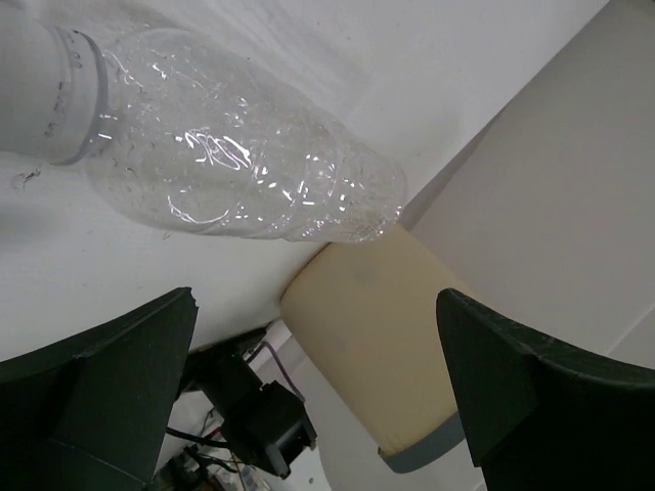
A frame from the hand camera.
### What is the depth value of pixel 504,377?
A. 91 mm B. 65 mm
A

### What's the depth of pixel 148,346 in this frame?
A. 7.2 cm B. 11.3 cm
B

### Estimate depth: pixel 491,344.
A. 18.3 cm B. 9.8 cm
B

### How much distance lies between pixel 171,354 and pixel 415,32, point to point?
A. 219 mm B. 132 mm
A

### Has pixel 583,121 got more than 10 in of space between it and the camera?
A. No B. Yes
B

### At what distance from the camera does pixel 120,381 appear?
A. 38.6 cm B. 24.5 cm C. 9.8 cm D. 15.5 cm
C

